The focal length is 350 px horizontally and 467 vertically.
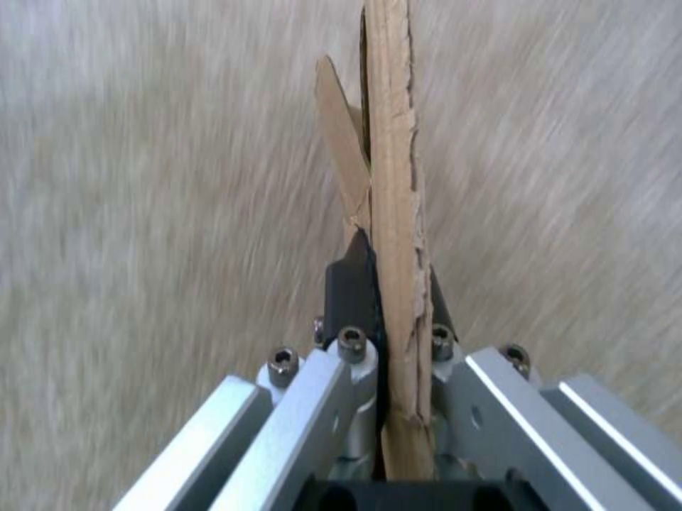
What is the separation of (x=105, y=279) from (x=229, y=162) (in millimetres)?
71

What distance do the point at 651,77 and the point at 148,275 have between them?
249mm

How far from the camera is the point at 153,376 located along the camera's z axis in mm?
146

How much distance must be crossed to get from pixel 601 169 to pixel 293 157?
0.142 meters

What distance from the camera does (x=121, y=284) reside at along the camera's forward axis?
0.158 metres

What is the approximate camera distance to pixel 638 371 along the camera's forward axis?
131 millimetres

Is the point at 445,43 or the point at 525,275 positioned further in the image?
the point at 445,43

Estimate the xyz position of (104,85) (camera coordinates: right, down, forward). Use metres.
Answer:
(-0.133, -0.071, 0.189)

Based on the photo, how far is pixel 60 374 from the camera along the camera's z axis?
150 millimetres

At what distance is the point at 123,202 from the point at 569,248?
208mm

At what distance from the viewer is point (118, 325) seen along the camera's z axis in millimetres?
153

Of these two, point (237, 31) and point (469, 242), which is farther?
point (237, 31)

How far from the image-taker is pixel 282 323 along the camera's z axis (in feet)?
0.484

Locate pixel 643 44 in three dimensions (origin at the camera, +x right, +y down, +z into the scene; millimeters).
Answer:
(149, -78, 167)

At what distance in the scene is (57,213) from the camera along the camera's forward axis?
170mm

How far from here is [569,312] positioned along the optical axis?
0.456 feet

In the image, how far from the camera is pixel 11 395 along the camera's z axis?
0.489ft

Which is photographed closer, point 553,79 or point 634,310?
point 634,310

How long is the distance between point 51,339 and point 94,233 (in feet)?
0.132

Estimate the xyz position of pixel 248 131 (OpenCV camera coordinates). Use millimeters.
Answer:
(-47, -47, 173)

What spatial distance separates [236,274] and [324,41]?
10.5 centimetres
